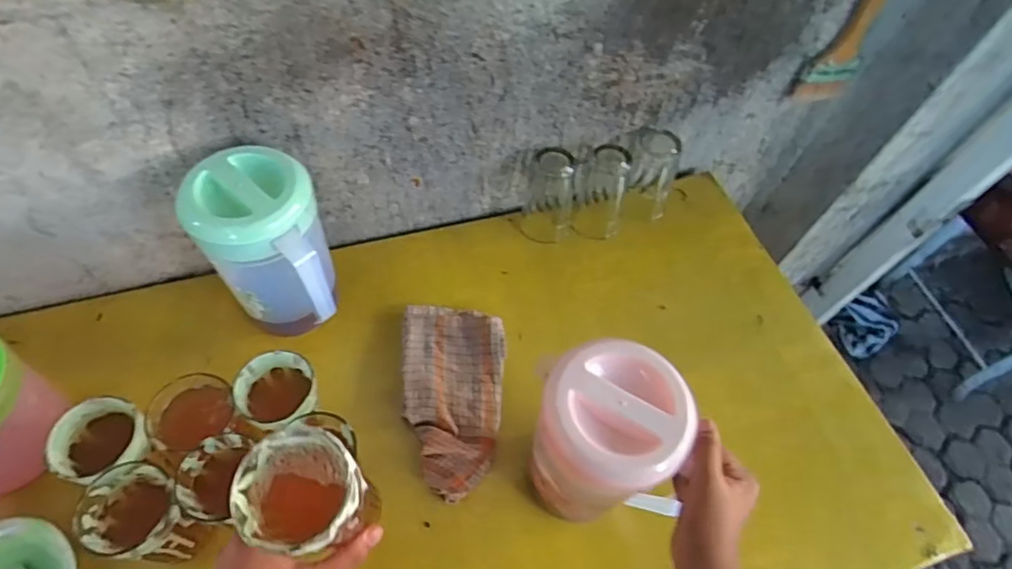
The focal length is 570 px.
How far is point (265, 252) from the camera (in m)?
0.590
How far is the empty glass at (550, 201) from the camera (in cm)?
81.8
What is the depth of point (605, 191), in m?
0.793
